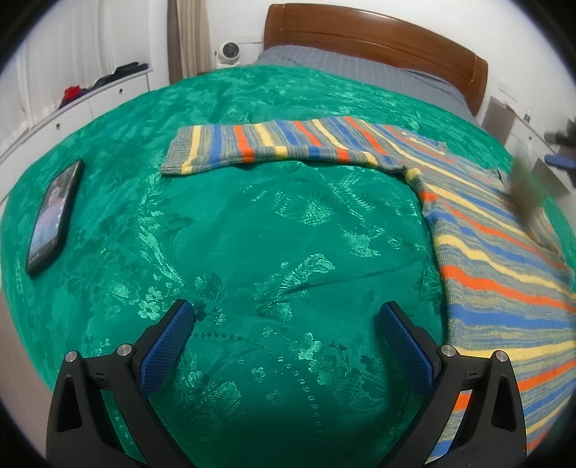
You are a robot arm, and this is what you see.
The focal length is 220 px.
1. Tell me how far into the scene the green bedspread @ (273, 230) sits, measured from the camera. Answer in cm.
13.2
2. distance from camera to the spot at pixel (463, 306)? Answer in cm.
9.6
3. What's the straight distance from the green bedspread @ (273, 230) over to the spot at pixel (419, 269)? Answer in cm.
9.4
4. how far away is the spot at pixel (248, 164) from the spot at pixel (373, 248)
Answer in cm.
12.2
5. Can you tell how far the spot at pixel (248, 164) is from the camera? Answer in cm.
18.1
